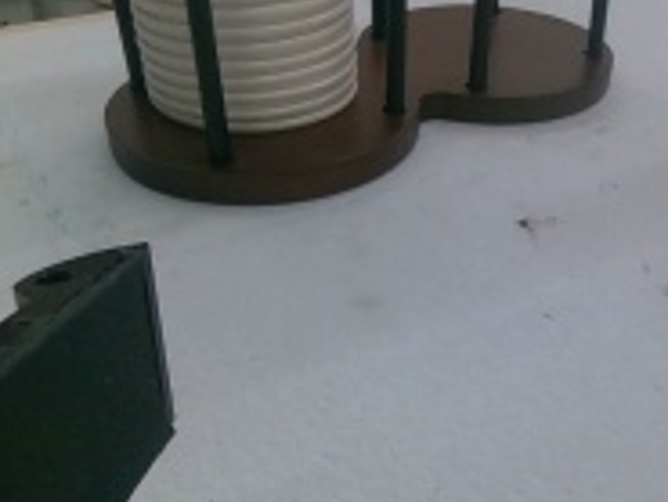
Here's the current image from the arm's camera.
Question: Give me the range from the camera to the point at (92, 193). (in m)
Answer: around 0.257 meters

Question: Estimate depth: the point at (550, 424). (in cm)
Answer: around 16.5 centimeters

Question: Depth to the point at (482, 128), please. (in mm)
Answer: around 286 millimeters

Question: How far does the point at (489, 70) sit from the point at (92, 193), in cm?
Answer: around 15.2 centimeters

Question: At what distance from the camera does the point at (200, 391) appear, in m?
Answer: around 0.180 meters

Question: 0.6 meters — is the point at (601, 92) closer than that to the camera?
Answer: yes

